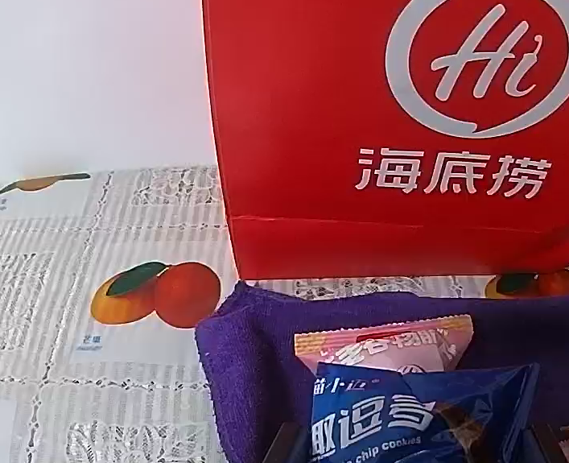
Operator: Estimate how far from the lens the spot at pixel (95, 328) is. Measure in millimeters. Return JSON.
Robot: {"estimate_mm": 276}
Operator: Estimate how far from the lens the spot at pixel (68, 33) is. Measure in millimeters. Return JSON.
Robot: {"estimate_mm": 296}
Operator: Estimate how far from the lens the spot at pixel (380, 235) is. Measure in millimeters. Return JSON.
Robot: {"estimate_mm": 262}
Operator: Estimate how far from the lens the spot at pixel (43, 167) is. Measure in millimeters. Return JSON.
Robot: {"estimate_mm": 375}
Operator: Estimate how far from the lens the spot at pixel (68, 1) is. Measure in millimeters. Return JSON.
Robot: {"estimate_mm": 279}
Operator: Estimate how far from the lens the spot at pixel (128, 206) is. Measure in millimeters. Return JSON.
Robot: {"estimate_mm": 349}
